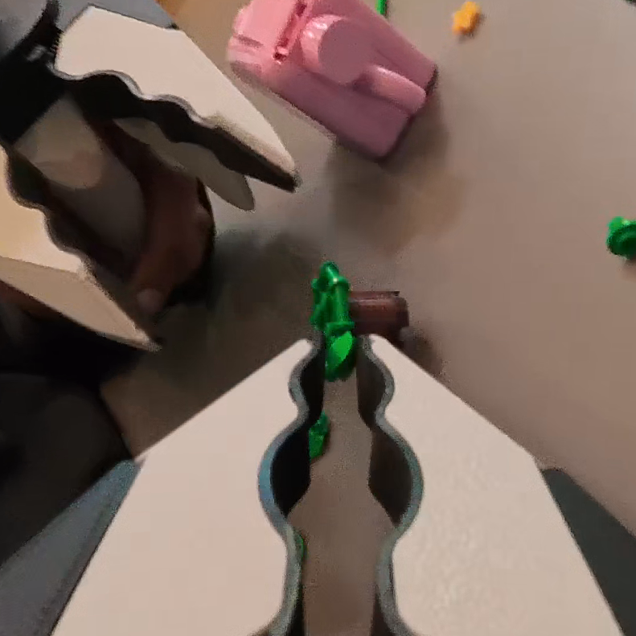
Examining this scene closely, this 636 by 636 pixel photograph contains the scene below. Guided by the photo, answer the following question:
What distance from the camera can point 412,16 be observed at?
0.778 ft

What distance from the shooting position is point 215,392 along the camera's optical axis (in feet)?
0.854

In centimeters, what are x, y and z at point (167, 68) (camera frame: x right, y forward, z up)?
(-4.0, 18.7, 6.5)

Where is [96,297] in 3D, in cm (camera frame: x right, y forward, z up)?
(-5.3, 16.0, 0.4)

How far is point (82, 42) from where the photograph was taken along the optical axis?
0.676ft

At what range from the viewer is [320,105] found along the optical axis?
0.202 metres

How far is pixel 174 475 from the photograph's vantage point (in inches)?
3.58

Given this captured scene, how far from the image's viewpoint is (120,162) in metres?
0.247

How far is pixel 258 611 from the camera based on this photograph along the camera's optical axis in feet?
0.227

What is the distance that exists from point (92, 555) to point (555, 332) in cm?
10.6

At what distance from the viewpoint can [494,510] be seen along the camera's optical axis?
8.3 centimetres

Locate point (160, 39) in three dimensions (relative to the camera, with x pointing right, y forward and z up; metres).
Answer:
(-0.043, 0.194, 0.075)

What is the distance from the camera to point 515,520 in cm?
8.1
